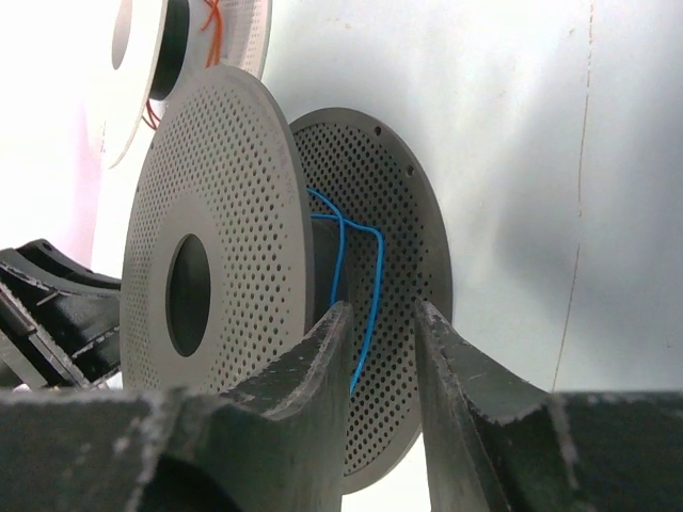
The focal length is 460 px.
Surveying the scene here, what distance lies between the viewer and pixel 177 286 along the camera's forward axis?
21.9 cm

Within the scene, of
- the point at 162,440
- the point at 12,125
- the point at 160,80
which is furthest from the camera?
the point at 12,125

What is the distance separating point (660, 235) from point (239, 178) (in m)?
0.14

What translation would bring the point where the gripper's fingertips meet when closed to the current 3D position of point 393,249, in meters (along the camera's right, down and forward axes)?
(0.009, -0.021, 0.048)

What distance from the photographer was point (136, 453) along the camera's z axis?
0.03 meters

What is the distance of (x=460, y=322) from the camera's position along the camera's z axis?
0.17m

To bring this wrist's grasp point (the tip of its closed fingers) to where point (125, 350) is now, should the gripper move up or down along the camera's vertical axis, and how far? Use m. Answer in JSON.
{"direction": "down", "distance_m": 0.035}

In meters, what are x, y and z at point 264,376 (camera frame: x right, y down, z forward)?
(-0.014, 0.023, 0.088)

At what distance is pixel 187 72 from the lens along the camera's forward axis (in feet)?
1.12

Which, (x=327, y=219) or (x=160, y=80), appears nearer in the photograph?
(x=327, y=219)

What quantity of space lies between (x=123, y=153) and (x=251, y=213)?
0.19m

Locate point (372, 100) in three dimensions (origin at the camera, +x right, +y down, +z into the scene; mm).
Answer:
(16, -74, 220)

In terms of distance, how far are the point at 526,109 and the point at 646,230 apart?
0.06 m

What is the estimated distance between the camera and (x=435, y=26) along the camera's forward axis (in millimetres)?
190

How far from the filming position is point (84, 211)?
711 mm

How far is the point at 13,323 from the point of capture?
0.967 feet

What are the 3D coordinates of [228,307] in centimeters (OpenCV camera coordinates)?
(-4.1, 1.9, 17.3)

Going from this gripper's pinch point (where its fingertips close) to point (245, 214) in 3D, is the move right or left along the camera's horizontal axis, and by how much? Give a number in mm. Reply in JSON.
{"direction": "left", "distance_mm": 47}

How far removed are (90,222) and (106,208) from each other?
0.11 m

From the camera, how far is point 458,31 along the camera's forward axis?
0.590ft

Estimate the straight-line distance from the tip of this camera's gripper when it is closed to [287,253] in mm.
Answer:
36

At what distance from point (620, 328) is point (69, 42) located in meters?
0.76

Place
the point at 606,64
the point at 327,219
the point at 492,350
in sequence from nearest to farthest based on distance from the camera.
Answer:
the point at 606,64 < the point at 492,350 < the point at 327,219

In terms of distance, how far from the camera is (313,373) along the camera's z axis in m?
0.09

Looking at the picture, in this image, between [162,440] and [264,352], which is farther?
[264,352]

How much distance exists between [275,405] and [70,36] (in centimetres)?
74.9

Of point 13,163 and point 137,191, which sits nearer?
point 137,191
